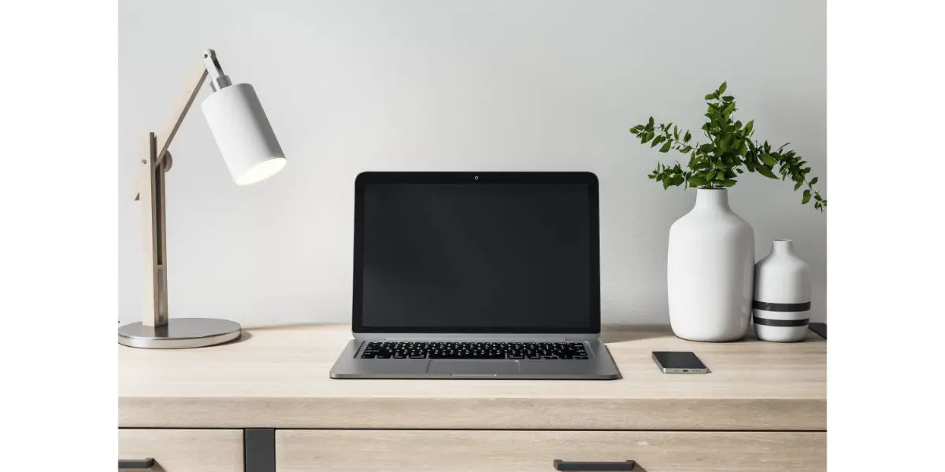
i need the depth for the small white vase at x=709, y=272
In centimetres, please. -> 127.8 centimetres
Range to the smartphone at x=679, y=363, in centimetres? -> 115.8 centimetres
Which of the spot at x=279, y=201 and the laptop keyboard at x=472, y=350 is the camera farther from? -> the spot at x=279, y=201
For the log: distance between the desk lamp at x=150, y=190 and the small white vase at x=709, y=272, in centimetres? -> 75.3 centimetres
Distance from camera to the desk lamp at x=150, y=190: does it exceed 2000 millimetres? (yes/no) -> no
